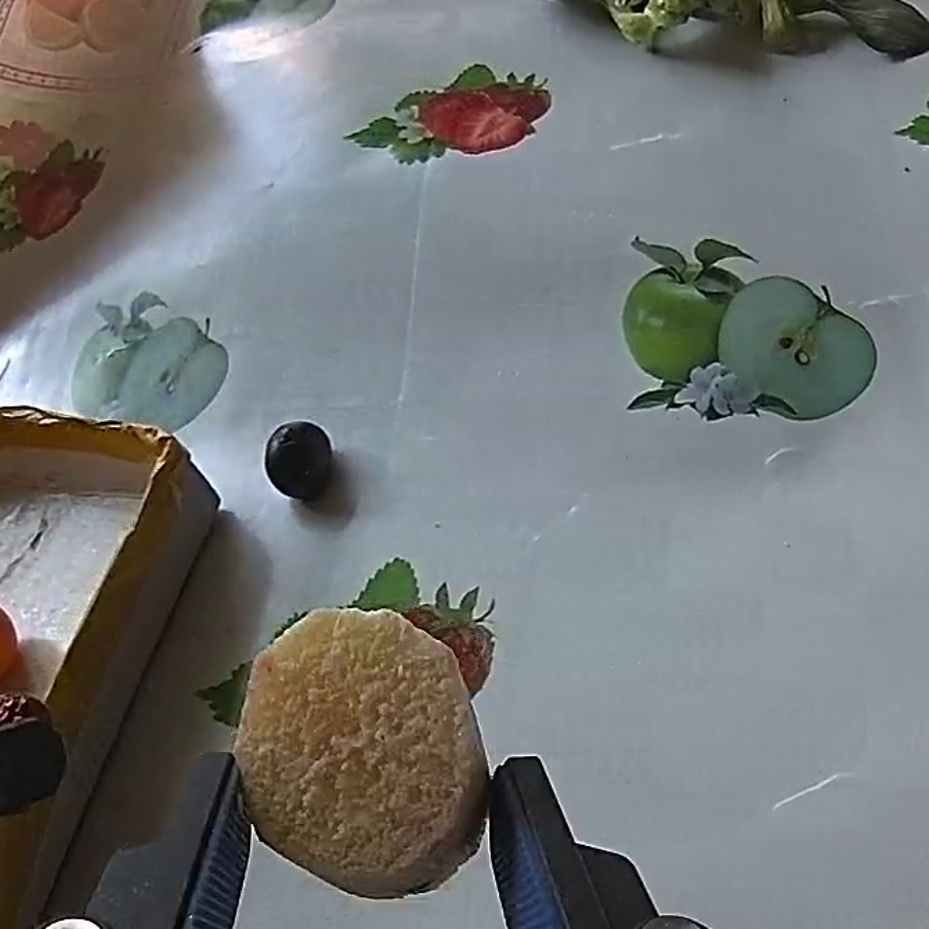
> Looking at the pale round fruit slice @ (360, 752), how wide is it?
about 3.4 cm
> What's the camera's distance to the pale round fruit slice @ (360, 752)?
about 11.2 cm
